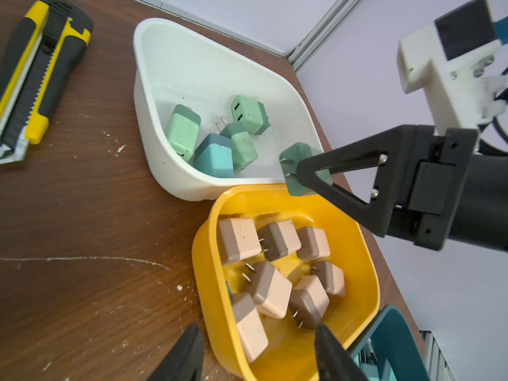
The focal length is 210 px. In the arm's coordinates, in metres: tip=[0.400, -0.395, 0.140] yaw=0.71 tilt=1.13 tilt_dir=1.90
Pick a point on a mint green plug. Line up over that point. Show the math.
Mint green plug: at (182, 130)
Where the gripper would land: (165, 334)
Error right in the picture ≈ -0.034 m, ignoring height (the point only appears right of the landing spot because of the viewpoint)
Error up in the picture ≈ 0.154 m
Picture right, in the arm's axes = (cos(yaw), sin(yaw)) = (cos(0.71), sin(0.71)) = (0.758, 0.652)
Picture up, in the arm's axes = (-sin(yaw), cos(yaw)) = (-0.652, 0.758)
Move = error right × picture right + error up × picture up = -0.034 × (0.758, 0.652) + 0.154 × (-0.652, 0.758) = (-0.126, 0.095) m
New position = tip + move = (0.400, -0.395) + (-0.126, 0.095) = (0.274, -0.300) m
Length of the move = √((-0.126)² + 0.095²) = 0.158 m
Already lined up (within 0.02 m)? 0.158 ≥ 0.02, so no
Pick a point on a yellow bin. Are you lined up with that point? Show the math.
Yellow bin: at (264, 203)
Where the gripper would land: (165, 334)
Error right in the picture ≈ 0.076 m
Error up in the picture ≈ 0.125 m
Picture right, in the arm's axes = (cos(yaw), sin(yaw)) = (cos(0.71), sin(0.71)) = (0.758, 0.652)
Picture up, in the arm's axes = (-sin(yaw), cos(yaw)) = (-0.652, 0.758)
Move = error right × picture right + error up × picture up = 0.076 × (0.758, 0.652) + 0.125 × (-0.652, 0.758) = (-0.024, 0.144) m
New position = tip + move = (0.400, -0.395) + (-0.024, 0.144) = (0.376, -0.251) m
Length of the move = √((-0.024)² + 0.144²) = 0.146 m
Lined up (within 0.02 m)? 0.146 ≥ 0.02, so no
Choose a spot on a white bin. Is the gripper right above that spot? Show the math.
White bin: at (190, 72)
Where the gripper would land: (165, 334)
Error right in the picture ≈ -0.037 m, ignoring height (the point only appears right of the landing spot because of the viewpoint)
Error up in the picture ≈ 0.255 m
Picture right, in the arm's axes = (cos(yaw), sin(yaw)) = (cos(0.71), sin(0.71)) = (0.758, 0.652)
Picture up, in the arm's axes = (-sin(yaw), cos(yaw)) = (-0.652, 0.758)
Move = error right × picture right + error up × picture up = -0.037 × (0.758, 0.652) + 0.255 × (-0.652, 0.758) = (-0.194, 0.169) m
New position = tip + move = (0.400, -0.395) + (-0.194, 0.169) = (0.206, -0.226) m
Length of the move = √((-0.194)² + 0.169²) = 0.257 m
Lined up (within 0.02 m)? 0.257 ≥ 0.02, so no
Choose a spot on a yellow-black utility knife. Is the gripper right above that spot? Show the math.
Yellow-black utility knife: at (50, 36)
Where the gripper would land: (165, 334)
Error right in the picture ≈ -0.146 m
Error up in the picture ≈ 0.202 m
Picture right, in the arm's axes = (cos(yaw), sin(yaw)) = (cos(0.71), sin(0.71)) = (0.758, 0.652)
Picture up, in the arm's axes = (-sin(yaw), cos(yaw)) = (-0.652, 0.758)
Move = error right × picture right + error up × picture up = -0.146 × (0.758, 0.652) + 0.202 × (-0.652, 0.758) = (-0.242, 0.058) m
New position = tip + move = (0.400, -0.395) + (-0.242, 0.058) = (0.158, -0.337) m
Length of the move = √((-0.242)² + 0.058²) = 0.249 m
Lined up (within 0.02 m)? 0.249 ≥ 0.02, so no
